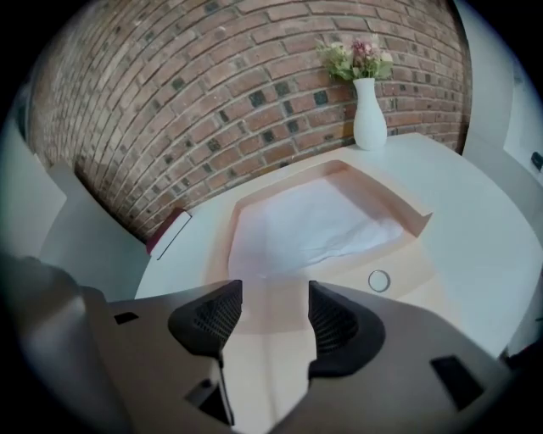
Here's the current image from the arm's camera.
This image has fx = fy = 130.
Q1. Please report the distance between the lens and the surface at column 233, row 245. [centimeters]
A1. It's 27.1 cm away.

Q2. How far is the surface at column 251, row 303 from where the picture was taken? [centimeters]
A2. About 17.4 cm.

Q3. From the viewpoint of this shot, is the surface at column 335, row 143 under 20 cm away? Reply YES or NO.
A3. NO

Q4. At what distance from the camera does the surface at column 159, row 199 appear? [centimeters]
A4. 50.9 cm, roughly.

